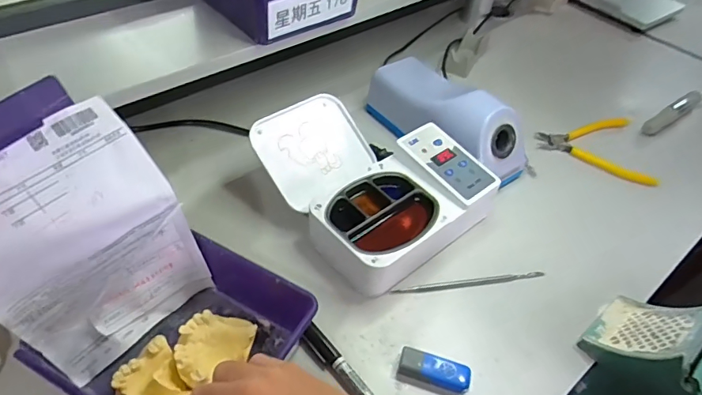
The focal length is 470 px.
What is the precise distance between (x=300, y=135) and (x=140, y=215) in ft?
0.694

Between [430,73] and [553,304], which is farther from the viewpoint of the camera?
[430,73]

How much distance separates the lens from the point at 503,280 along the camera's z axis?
47.6 centimetres

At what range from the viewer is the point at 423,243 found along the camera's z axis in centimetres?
46.3

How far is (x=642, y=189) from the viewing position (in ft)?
2.061

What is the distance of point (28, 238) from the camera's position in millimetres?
309

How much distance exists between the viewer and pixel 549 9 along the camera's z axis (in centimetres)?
104.6

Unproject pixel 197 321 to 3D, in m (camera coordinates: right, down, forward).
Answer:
(-0.131, 0.106, 0.392)

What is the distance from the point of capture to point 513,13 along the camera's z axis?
0.986 meters

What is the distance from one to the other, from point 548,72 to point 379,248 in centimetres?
90.5

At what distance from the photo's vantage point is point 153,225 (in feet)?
1.250

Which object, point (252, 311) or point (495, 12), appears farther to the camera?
point (495, 12)

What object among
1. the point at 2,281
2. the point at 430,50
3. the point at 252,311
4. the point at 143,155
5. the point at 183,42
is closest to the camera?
the point at 2,281

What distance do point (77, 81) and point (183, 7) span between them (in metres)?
0.158

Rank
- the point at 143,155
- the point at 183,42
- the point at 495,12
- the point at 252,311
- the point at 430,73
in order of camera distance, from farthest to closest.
the point at 495,12 > the point at 430,73 > the point at 183,42 > the point at 252,311 > the point at 143,155

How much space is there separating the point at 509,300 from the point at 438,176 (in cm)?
14.5

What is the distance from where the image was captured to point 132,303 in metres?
0.397

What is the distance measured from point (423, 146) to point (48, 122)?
35.6 centimetres

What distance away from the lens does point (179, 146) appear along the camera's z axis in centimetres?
60.7

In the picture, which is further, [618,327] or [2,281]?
[618,327]

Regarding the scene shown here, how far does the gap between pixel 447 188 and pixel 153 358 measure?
0.321 metres

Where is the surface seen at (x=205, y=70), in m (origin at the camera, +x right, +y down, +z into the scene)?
(-0.158, -0.137, 0.511)

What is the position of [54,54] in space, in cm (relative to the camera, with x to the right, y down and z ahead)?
(-31.3, -15.0, 49.4)
